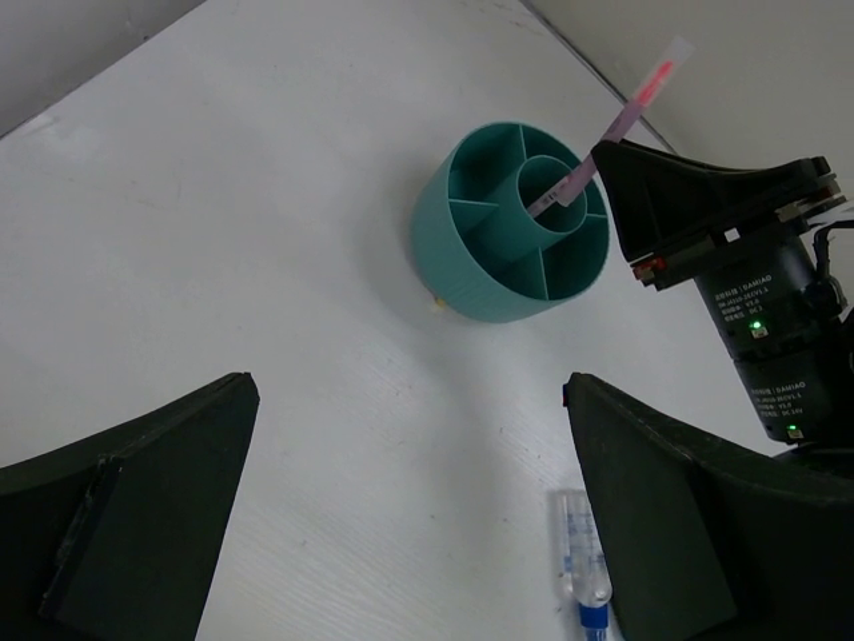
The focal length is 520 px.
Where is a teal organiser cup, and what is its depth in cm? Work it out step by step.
Position in the image: (502, 266)
Endpoints: (451, 306), (572, 154)
Apparent span = √((572 - 451)² + (306 - 154)²) = 194 px
Actual span ≈ 16.4 cm
Distance from the camera = focal length × actual span / apparent span = 520 × 16.4 / 194 = 44.0 cm
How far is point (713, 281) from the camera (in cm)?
28.8
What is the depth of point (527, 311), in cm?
40.1
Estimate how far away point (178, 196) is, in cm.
38.4
